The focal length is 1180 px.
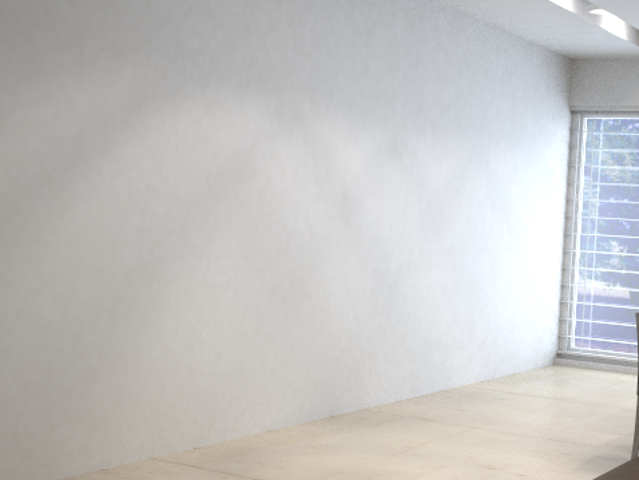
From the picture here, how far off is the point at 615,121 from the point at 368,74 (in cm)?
355

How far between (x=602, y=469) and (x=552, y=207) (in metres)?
4.09

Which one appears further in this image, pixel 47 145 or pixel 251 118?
pixel 251 118

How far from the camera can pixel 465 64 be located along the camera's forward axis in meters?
7.85

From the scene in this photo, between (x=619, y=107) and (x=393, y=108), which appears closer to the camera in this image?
(x=393, y=108)

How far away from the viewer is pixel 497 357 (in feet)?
28.3

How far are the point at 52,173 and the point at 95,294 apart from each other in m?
0.57

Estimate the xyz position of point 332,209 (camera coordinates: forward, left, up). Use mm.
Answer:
(6485, -70, 170)

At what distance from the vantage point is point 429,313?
7612 millimetres

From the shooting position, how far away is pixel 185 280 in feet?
17.8

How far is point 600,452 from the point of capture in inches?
237

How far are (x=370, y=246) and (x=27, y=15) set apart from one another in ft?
9.62

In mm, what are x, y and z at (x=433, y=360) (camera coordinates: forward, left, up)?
(7706, -744, -780)

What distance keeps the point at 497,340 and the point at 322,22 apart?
3.26m

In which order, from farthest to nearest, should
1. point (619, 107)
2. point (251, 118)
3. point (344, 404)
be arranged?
1. point (619, 107)
2. point (344, 404)
3. point (251, 118)

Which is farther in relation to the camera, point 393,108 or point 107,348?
point 393,108

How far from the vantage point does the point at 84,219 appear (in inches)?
190

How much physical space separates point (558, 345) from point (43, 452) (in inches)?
230

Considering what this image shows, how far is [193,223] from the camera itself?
17.8 ft

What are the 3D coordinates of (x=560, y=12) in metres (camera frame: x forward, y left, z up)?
(7.50, -1.55, 1.46)

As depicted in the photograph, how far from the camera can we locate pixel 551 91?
30.3ft

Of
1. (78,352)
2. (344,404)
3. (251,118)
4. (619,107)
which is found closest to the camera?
(78,352)

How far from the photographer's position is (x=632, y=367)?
9365 millimetres
